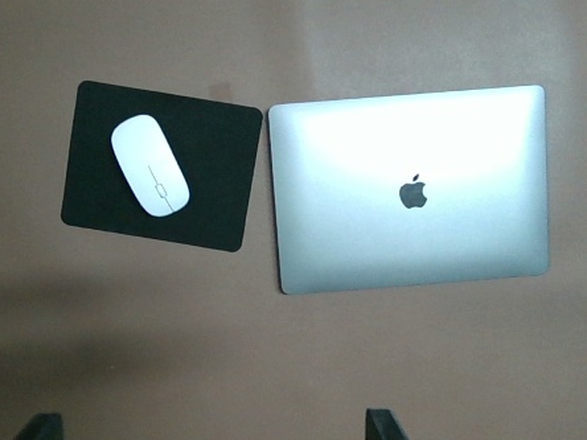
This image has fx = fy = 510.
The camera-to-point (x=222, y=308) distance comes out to 579 mm.
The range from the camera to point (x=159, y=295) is 572 mm.
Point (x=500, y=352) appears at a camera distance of 608 mm.
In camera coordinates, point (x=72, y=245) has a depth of 559 mm.
